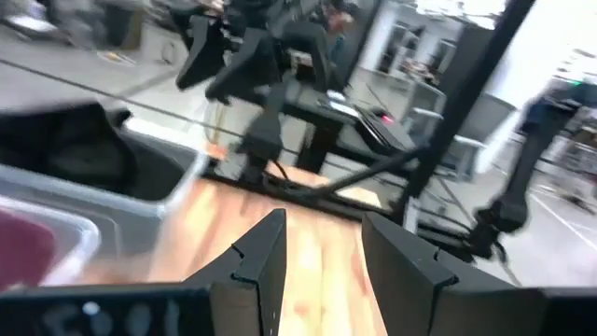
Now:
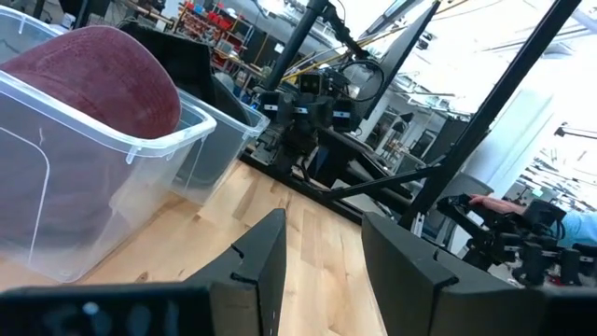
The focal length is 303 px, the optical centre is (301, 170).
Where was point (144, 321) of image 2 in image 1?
on the gripper
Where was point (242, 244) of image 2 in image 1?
on the gripper
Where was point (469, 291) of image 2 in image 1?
on the gripper
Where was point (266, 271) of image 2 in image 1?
on the gripper
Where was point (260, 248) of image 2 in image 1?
on the gripper
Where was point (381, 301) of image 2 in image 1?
on the gripper
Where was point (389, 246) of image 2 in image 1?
on the gripper
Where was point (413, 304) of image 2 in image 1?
on the gripper
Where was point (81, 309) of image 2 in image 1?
on the gripper
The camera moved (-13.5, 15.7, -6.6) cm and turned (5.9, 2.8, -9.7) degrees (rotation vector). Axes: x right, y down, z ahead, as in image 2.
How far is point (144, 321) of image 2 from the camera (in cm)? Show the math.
Same point in image 1: it moves with the camera, so can't triangulate
Depth ≈ 3.6 cm
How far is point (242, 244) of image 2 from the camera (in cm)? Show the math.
Same point in image 1: it moves with the camera, so can't triangulate
Depth ≈ 7.6 cm
